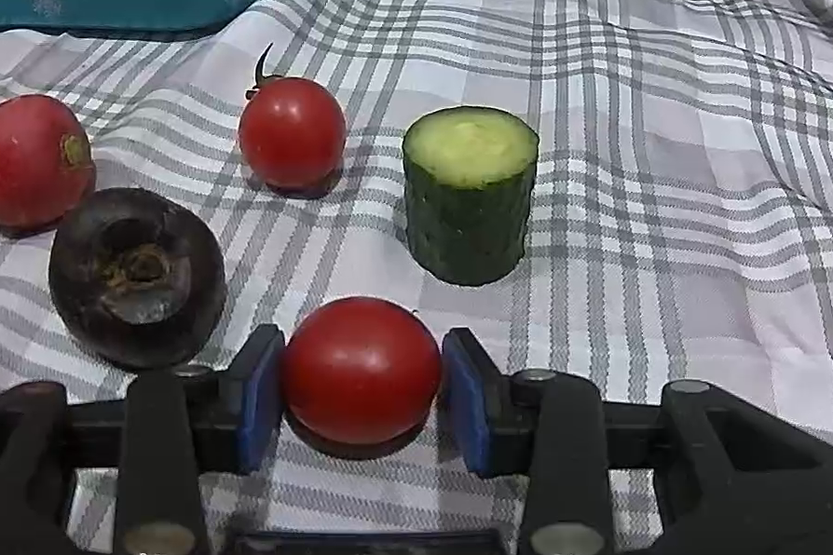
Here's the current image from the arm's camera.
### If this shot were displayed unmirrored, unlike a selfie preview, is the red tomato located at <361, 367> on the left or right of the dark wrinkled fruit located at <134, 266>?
right

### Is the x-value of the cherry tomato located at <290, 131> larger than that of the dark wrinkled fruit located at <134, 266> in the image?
yes

